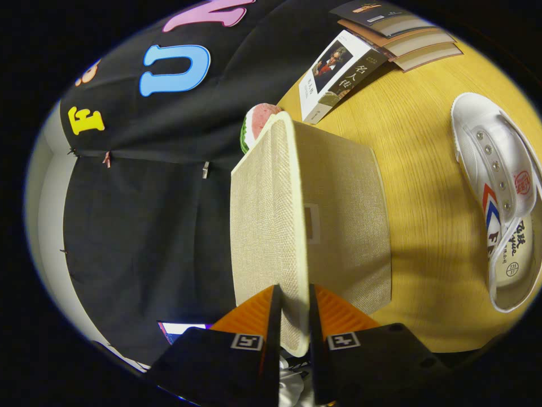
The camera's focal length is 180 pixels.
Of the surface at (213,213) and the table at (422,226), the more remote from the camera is the surface at (213,213).
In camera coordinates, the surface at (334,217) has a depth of 17.6cm.
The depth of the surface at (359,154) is 22.9cm.
